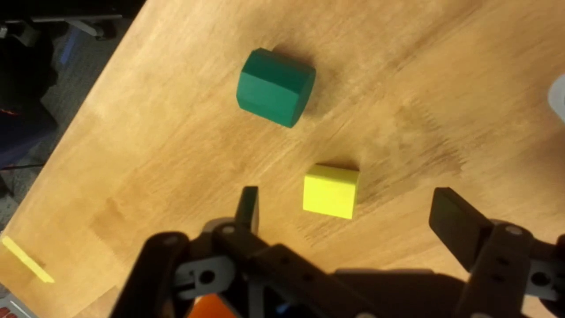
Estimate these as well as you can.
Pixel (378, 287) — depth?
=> around 8.9 centimeters
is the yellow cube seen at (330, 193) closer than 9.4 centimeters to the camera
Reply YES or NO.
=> NO
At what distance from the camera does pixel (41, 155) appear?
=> around 155.4 centimeters
